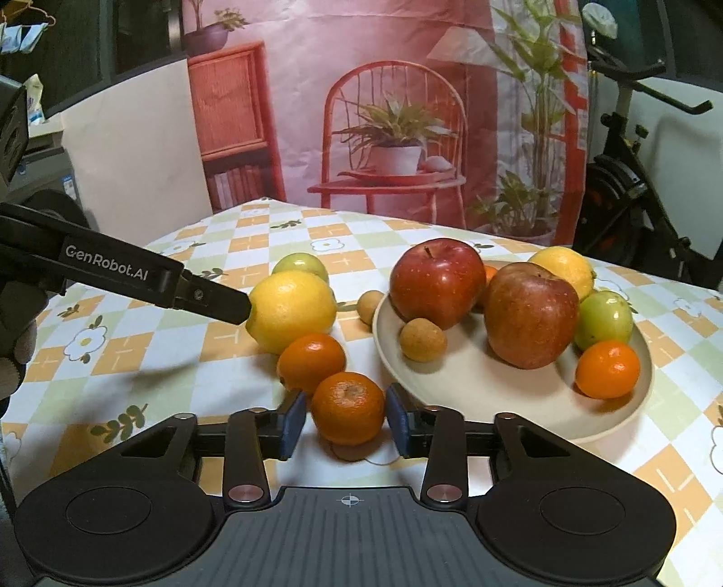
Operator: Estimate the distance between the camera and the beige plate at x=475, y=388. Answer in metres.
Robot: 0.185
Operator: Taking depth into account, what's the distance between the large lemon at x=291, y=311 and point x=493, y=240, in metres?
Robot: 0.302
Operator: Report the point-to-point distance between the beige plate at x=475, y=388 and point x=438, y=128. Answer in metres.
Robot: 0.856
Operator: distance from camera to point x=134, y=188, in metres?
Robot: 1.028
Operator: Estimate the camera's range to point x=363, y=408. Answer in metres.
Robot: 0.134
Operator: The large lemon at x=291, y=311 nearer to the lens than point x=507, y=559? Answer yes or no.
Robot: No.
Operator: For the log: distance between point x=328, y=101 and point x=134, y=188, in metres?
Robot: 0.813
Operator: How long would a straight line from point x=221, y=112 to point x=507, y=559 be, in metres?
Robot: 0.938
